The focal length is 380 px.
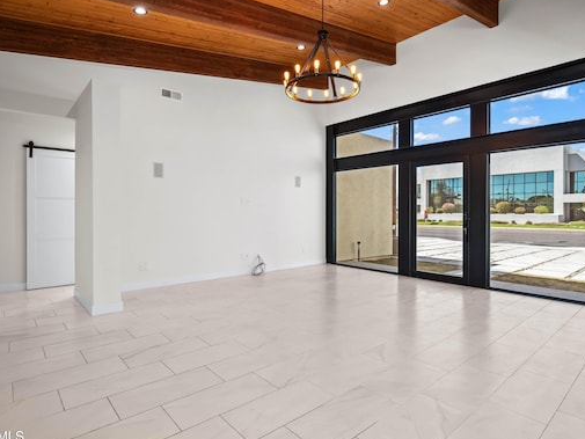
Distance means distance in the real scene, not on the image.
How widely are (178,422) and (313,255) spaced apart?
20.8ft

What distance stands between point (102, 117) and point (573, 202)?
6.35 meters

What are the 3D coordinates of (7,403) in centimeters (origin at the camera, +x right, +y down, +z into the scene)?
(-191, 124, 269)

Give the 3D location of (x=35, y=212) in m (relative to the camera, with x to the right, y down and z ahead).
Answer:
(-4.18, -0.12, 6.43)

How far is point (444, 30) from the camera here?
6113mm

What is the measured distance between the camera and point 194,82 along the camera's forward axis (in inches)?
269

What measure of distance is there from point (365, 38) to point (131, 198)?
4730mm

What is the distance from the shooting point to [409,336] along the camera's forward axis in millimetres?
3795

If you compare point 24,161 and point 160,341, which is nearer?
point 160,341

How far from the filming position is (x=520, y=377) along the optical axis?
284 centimetres

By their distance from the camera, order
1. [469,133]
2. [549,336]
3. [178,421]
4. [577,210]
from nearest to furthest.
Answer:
[178,421] < [549,336] < [577,210] < [469,133]

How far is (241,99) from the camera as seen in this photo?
292 inches

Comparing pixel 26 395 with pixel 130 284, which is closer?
pixel 26 395

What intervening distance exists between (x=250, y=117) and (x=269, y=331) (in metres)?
4.77

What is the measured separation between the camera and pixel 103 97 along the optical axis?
4.79 meters

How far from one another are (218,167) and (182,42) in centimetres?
216

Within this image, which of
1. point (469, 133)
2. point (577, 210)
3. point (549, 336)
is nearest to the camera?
point (549, 336)

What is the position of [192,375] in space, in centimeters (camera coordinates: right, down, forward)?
(-77, 122, 304)

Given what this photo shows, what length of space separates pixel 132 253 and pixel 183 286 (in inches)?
38.3

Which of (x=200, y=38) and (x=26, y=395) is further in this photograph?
(x=200, y=38)

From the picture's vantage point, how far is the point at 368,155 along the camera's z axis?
777 cm

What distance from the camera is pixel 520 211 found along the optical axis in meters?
5.59

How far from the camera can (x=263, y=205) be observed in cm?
775
